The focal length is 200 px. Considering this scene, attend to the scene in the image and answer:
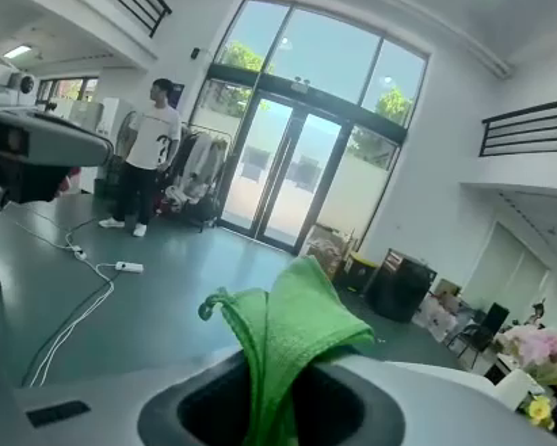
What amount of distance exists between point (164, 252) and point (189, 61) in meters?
3.008

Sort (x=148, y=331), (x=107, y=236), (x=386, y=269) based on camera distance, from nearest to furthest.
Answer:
(x=148, y=331)
(x=107, y=236)
(x=386, y=269)

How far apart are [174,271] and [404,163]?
3368 millimetres

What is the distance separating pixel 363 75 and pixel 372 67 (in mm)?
227

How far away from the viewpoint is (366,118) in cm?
293.9

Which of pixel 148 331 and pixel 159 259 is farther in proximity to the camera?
pixel 159 259

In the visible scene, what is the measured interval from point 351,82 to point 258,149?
188.9cm

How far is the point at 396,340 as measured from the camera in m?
1.882

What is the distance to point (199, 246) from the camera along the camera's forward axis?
96.80 inches

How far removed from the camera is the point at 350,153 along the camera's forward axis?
3.118 metres

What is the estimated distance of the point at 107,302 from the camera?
3.428ft

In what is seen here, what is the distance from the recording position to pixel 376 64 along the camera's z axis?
282.1 cm

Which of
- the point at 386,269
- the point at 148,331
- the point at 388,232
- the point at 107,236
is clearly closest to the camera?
the point at 148,331

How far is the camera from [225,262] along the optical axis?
90.37 inches

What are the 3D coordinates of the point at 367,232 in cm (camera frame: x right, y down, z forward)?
(147.8, 13.9, 321.3)

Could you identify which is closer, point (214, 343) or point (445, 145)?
point (214, 343)

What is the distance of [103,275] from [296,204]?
107.12 inches

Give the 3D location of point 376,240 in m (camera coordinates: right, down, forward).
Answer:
(1.543, 0.259, 3.037)

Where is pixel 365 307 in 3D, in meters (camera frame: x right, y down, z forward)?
(1.172, 1.109, 2.468)

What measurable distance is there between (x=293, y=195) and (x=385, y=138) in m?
1.769

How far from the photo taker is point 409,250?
297.7 centimetres

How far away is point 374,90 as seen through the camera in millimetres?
2903

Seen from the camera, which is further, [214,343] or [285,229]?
[285,229]
